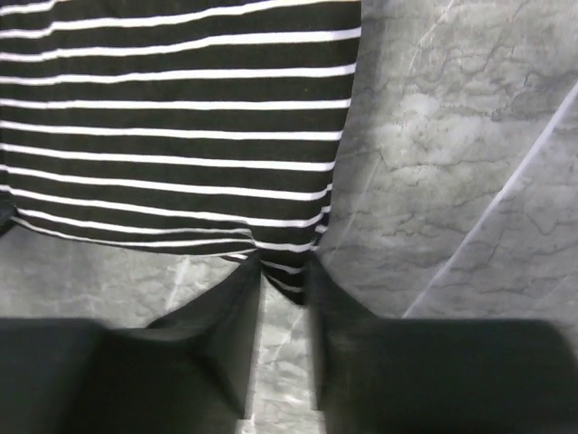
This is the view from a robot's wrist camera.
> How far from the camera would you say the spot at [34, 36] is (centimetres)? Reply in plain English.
The camera is separated from the spot at [34, 36] by 14cm.
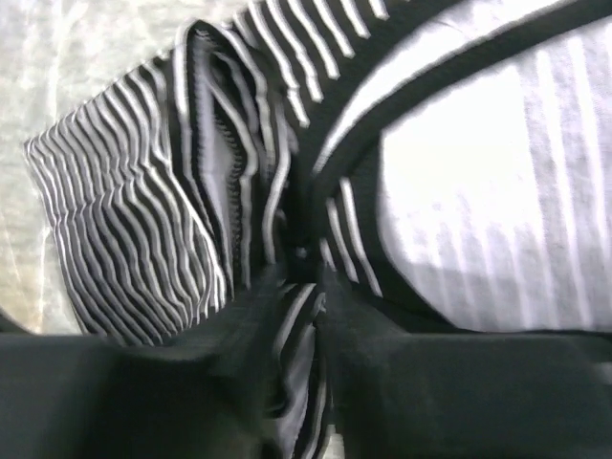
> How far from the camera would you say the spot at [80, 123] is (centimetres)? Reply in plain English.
The camera is separated from the spot at [80, 123] by 23cm.
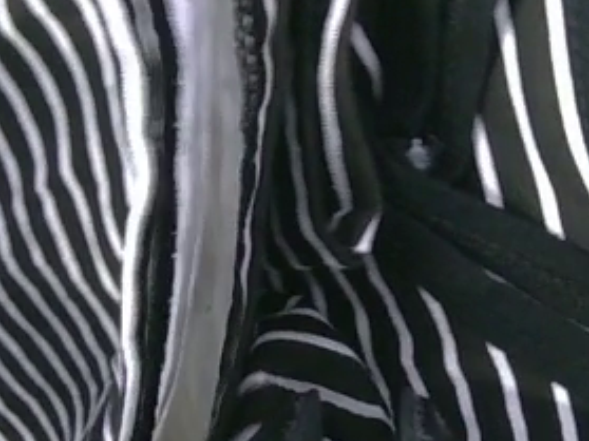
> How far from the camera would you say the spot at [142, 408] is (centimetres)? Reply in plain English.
The camera is separated from the spot at [142, 408] by 15cm.
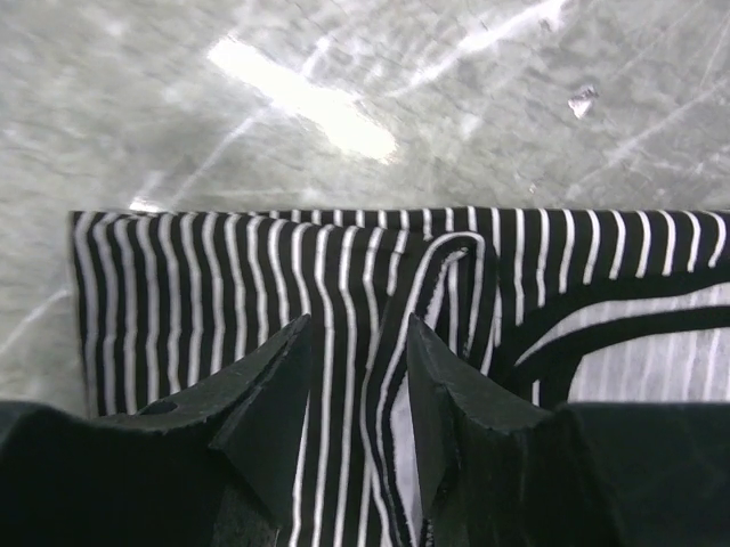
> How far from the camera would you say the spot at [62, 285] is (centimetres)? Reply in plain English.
The camera is separated from the spot at [62, 285] by 21cm.
